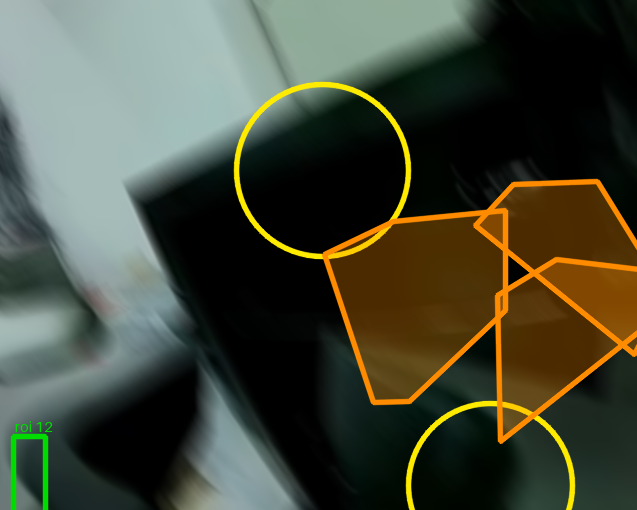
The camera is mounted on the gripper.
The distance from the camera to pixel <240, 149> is 222 millimeters.
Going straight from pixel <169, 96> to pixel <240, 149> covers 1050 millimeters.
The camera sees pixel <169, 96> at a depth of 1010 millimeters.
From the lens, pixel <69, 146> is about 1494 millimeters away.
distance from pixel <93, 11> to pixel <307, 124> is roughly 1589 millimeters
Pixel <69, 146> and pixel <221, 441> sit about 1772 millimeters from each other.
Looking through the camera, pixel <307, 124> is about 193 millimeters away.
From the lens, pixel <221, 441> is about 795 millimeters away.
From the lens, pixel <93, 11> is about 968 millimeters away.
